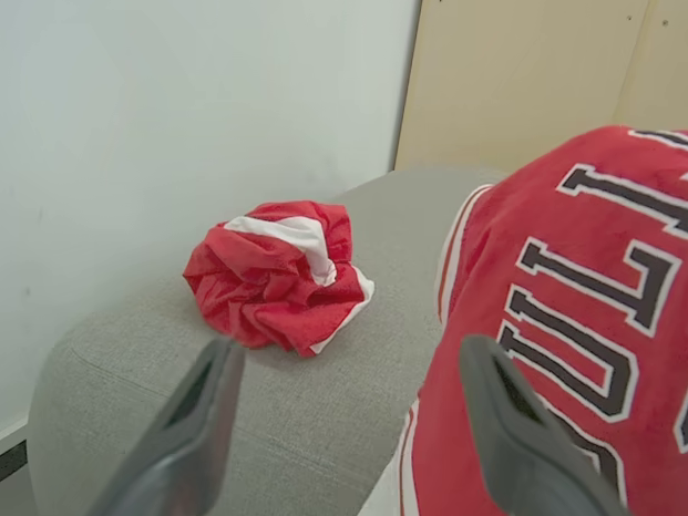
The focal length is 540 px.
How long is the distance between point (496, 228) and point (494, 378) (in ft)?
0.429

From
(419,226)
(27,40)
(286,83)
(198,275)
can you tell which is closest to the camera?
(198,275)

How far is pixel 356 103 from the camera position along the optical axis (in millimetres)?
1396

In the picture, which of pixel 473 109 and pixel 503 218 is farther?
pixel 473 109

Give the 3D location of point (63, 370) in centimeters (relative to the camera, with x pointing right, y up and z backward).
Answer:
(-24.9, -10.0, -46.6)

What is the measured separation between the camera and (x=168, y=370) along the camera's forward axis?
44.1cm

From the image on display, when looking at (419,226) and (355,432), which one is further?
(419,226)

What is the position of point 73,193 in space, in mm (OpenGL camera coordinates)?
(-355, 84, -711)

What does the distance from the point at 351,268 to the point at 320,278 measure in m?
0.029

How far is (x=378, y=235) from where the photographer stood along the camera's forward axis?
0.696 metres

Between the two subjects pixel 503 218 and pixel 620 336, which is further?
pixel 503 218

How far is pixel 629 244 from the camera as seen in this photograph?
7.20 inches

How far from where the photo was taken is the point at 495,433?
0.084 meters

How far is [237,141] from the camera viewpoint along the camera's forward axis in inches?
39.26

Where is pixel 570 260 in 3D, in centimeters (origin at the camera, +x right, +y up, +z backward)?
(8.0, -0.1, -19.3)

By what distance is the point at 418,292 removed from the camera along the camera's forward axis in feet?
1.833

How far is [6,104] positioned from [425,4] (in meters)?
1.183

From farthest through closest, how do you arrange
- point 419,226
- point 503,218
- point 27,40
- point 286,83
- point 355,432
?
point 286,83
point 419,226
point 27,40
point 355,432
point 503,218

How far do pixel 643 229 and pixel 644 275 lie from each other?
16 millimetres

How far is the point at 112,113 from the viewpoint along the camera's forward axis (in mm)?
736

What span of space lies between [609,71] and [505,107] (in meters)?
0.258

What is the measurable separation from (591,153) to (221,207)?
85.8 cm

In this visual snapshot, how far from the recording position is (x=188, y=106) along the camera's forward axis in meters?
0.863
